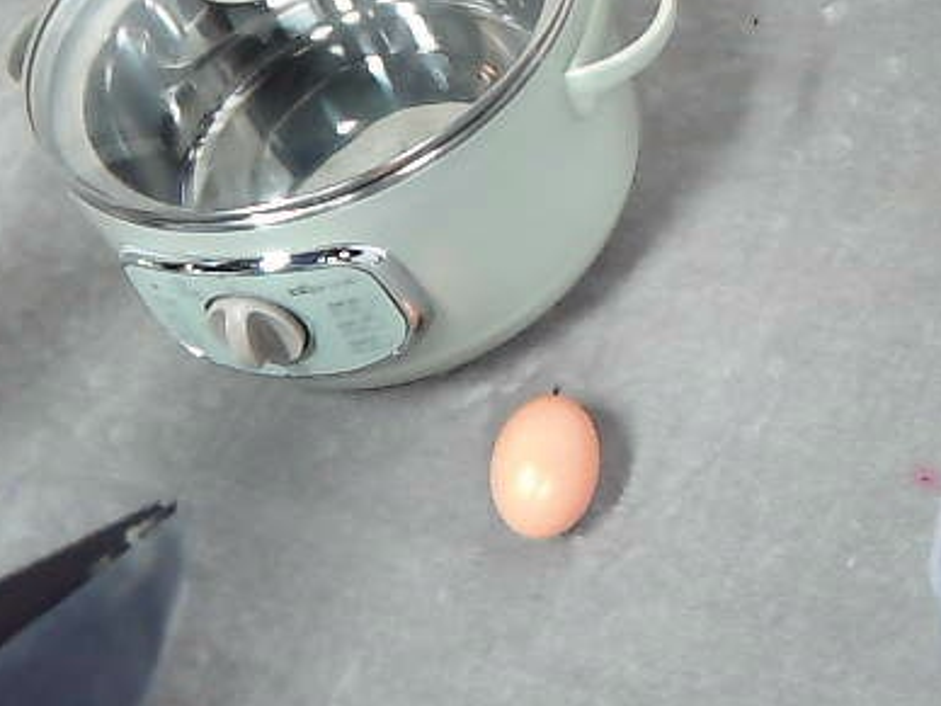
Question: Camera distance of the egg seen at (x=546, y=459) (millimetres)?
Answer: Somewhere near 417 mm.

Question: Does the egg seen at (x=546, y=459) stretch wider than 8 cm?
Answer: no

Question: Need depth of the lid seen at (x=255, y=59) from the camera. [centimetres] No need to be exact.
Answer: The depth is 51 cm.

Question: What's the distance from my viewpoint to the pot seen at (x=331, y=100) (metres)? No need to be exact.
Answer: 0.53 m, roughly.

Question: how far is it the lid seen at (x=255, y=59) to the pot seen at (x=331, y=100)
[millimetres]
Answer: My estimate is 40 mm.

